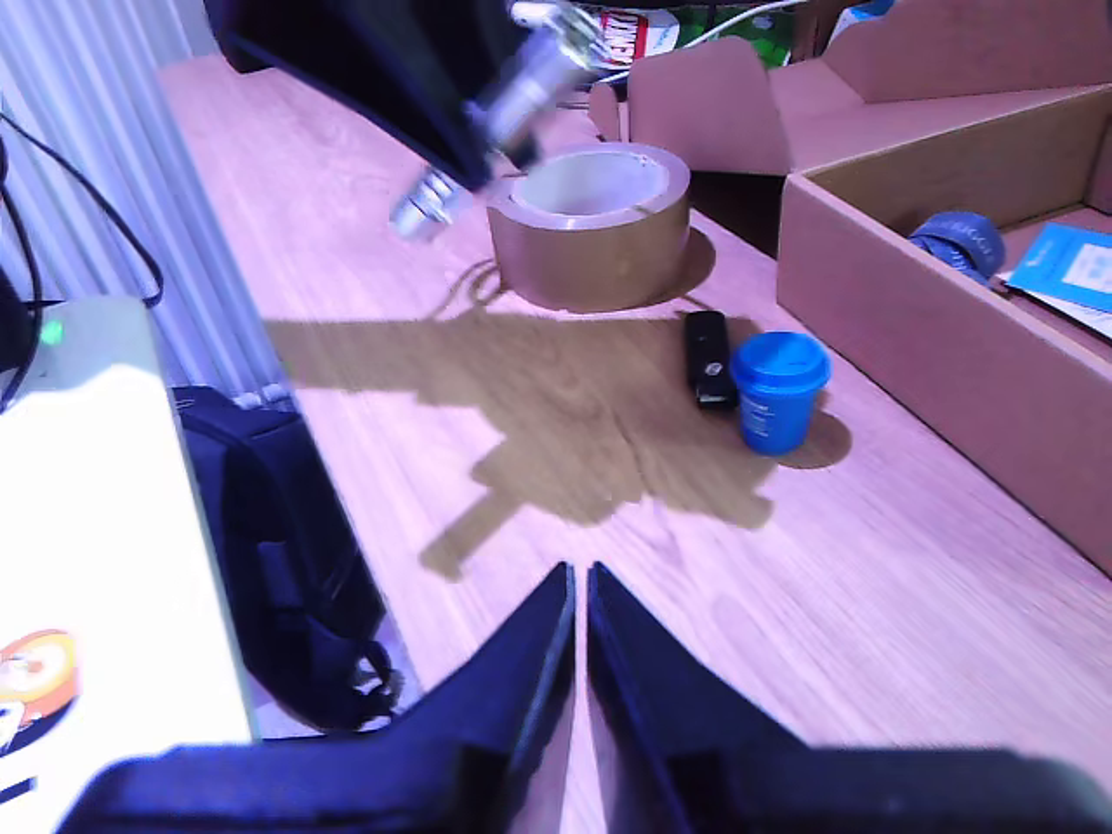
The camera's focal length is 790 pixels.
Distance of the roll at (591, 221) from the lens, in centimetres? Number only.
38.8
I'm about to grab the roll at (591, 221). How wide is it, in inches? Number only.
4.1
